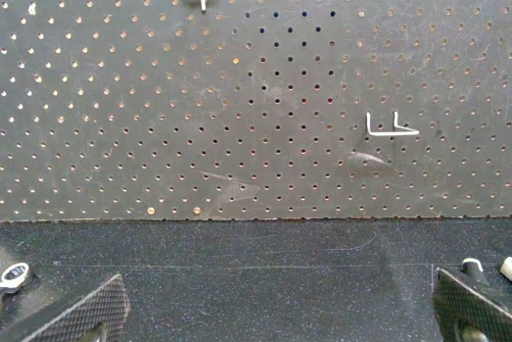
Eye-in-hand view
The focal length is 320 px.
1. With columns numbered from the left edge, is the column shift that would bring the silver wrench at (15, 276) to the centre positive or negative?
positive
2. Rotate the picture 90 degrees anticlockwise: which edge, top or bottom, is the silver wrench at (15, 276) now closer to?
bottom
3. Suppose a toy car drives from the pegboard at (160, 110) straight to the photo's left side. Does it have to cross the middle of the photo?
no
